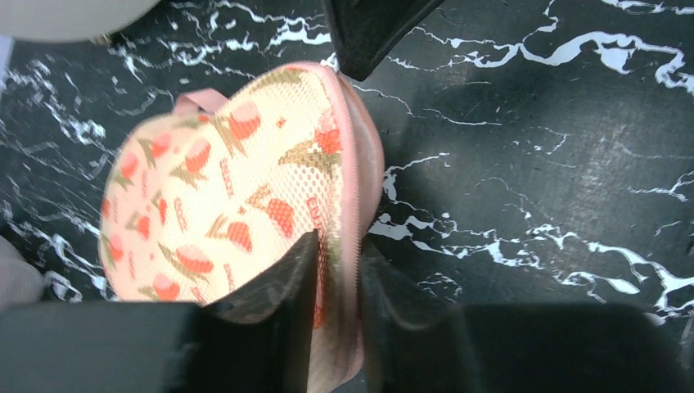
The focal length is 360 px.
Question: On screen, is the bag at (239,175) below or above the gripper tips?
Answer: Above

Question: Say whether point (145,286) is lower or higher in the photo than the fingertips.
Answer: Lower

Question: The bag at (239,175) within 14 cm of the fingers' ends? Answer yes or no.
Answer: Yes

